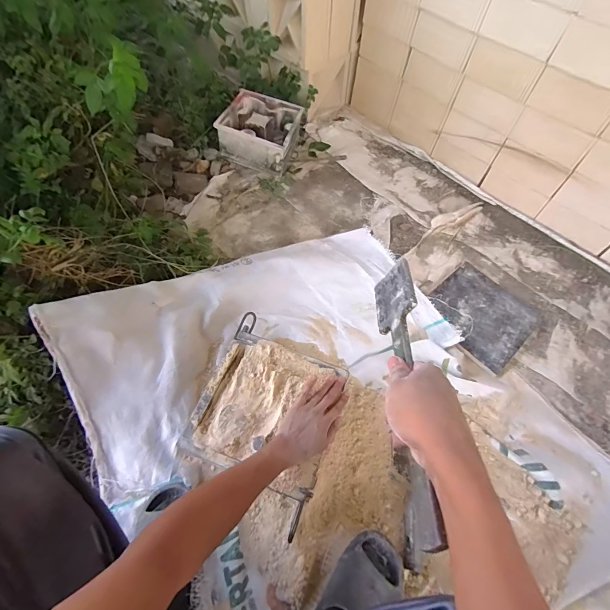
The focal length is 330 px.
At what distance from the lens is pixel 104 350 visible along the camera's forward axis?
2.283ft

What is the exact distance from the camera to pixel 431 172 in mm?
1158

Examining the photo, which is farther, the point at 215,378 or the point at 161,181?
the point at 161,181

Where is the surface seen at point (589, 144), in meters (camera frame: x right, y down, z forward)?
(0.703, -0.397, 0.825)

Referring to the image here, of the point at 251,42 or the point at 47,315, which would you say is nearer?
the point at 47,315

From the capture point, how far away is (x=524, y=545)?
1.989ft

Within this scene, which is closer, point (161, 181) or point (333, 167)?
point (161, 181)

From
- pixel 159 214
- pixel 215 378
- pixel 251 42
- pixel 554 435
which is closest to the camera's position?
pixel 215 378

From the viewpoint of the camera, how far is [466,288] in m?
0.899

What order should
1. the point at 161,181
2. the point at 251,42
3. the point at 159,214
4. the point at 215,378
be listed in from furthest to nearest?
the point at 251,42 > the point at 161,181 > the point at 159,214 > the point at 215,378

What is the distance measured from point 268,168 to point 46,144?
23.43 inches

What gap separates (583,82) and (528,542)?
0.987 metres

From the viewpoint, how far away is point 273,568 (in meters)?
0.584

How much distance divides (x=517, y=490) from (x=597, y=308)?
1.867ft

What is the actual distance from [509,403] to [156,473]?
0.762m

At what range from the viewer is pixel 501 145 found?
3.211 ft

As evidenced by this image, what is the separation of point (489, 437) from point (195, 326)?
27.18 inches

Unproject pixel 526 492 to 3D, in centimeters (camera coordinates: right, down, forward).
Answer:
(42.8, 36.2, 64.3)

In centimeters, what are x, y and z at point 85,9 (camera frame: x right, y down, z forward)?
(-47.9, -64.3, 72.7)

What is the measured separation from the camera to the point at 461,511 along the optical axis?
22.0cm

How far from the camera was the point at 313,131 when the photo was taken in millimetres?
1206

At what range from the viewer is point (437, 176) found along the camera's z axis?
1150 mm

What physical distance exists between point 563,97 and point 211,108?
3.153 ft
